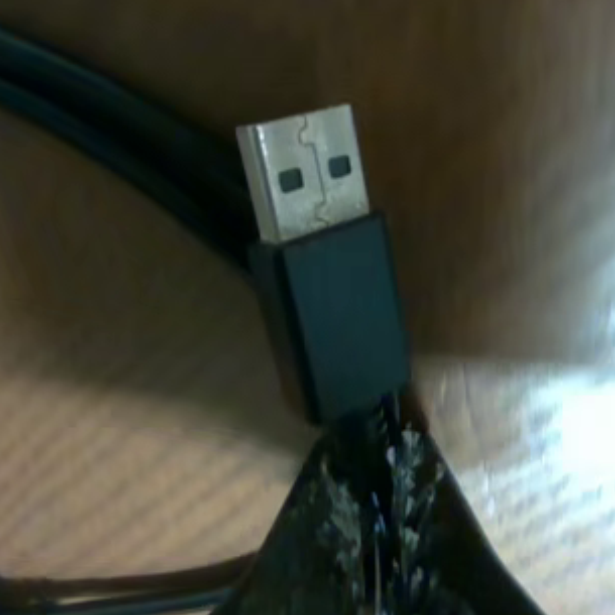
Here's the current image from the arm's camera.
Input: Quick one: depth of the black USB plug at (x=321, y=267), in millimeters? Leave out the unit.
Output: 72
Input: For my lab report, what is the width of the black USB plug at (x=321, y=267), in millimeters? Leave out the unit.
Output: 15
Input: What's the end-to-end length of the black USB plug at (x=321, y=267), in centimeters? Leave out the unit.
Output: 3
